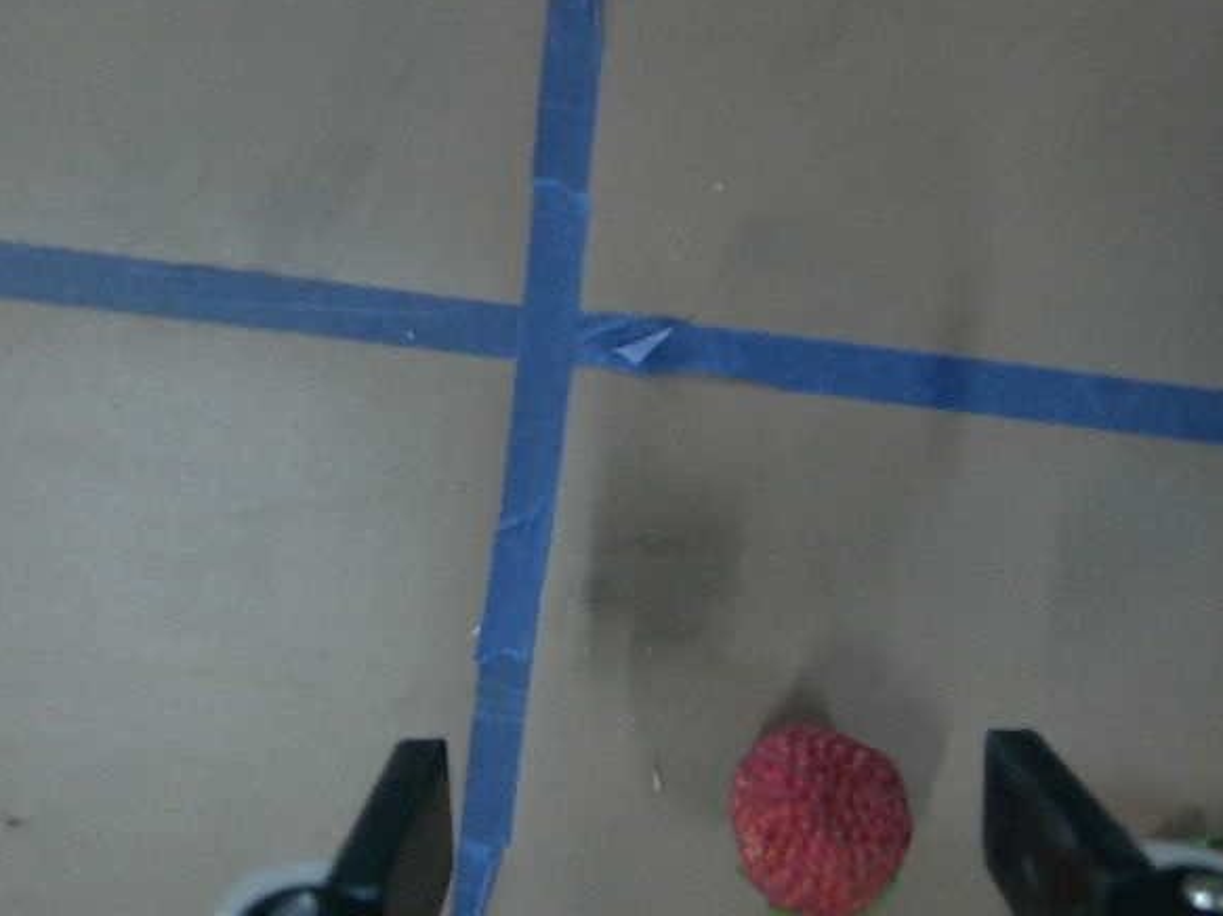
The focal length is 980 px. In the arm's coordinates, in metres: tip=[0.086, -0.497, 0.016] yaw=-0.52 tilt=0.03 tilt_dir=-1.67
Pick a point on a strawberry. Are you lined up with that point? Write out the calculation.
Strawberry: at (818, 799)
Where the gripper would land: (701, 698)
Offset right in the image: about 0.018 m
Offset up in the image: about -0.007 m
Image right, in the arm's axes = (cos(yaw), sin(yaw)) = (cos(-0.52), sin(-0.52)) = (0.868, -0.497)
Image up, in the arm's axes = (-sin(yaw), cos(yaw)) = (0.497, 0.868)
Move = offset right * image right + offset up * image up = 0.018 * (0.868, -0.497) + (-0.007) * (0.497, 0.868) = (0.012, -0.015) m
New position = tip + move = (0.086, -0.497) + (0.012, -0.015) = (0.098, -0.512) m
Distance to move = sqrt(0.012^2 + (-0.015)^2) = 0.019 m
Lined up (within 0.02 m)? 0.019 < 0.02, so yes
